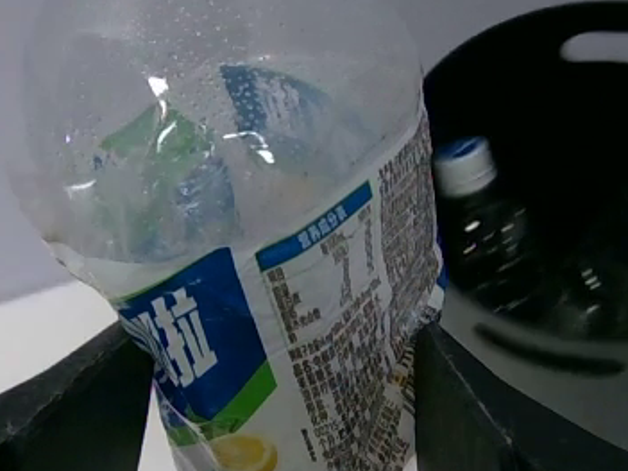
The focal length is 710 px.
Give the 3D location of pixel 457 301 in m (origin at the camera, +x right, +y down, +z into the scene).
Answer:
(0.062, 0.029, 0.305)

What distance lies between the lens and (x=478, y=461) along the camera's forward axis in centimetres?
8.6

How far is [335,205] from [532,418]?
43 millimetres

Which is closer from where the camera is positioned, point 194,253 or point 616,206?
point 194,253

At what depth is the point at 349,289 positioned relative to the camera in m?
0.118

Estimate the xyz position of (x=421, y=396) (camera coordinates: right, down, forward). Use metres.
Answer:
(0.020, 0.030, 0.129)

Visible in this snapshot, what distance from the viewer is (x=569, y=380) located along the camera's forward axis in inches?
12.44

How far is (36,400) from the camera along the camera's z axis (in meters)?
0.096

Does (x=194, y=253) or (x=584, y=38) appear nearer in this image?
(x=194, y=253)

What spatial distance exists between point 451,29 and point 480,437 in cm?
45.7

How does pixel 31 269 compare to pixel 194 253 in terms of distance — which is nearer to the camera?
pixel 194 253

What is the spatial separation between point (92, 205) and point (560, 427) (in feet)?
0.261

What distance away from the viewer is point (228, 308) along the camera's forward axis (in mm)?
110

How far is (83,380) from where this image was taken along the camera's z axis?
105mm

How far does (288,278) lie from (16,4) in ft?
1.293

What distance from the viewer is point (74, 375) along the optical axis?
0.107 meters

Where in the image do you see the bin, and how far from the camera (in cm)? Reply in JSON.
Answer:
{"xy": [612, 350], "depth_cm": 28.3}

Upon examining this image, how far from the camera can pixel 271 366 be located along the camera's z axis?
0.115 metres
